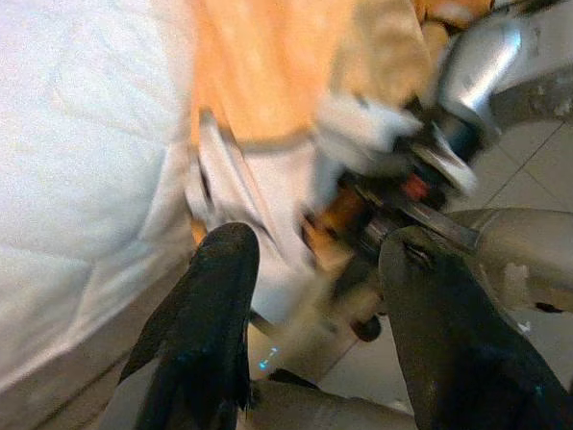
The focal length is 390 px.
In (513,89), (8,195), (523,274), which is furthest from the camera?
(523,274)

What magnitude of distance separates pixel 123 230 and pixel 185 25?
0.622 feet

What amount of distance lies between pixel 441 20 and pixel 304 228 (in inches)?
12.21

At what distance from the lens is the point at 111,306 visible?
1.145ft

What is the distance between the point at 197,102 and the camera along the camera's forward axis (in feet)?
1.066

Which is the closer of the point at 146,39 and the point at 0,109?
the point at 0,109

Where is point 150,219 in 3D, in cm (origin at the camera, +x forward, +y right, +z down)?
(33.9, -11.7, 0.4)

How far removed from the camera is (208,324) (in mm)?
64

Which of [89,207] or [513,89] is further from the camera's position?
[89,207]

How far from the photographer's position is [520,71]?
21.8cm

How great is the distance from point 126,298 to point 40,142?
0.492 feet

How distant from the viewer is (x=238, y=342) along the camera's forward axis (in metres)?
0.072

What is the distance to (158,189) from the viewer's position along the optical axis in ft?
1.097

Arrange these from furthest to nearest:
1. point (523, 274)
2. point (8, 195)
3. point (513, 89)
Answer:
point (523, 274)
point (8, 195)
point (513, 89)

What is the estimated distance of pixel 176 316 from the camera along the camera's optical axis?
6.7 cm

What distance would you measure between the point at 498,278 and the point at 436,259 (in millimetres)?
314

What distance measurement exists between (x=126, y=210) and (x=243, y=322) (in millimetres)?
279

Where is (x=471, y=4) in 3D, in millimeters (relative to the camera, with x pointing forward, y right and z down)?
(420, 200, -228)

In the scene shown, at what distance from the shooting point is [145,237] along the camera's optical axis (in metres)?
0.342

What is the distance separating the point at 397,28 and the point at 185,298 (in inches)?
13.04

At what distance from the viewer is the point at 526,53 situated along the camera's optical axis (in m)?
0.218

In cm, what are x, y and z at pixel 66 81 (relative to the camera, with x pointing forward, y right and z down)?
(31.6, -17.8, -10.8)

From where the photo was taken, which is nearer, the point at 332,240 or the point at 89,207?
the point at 332,240
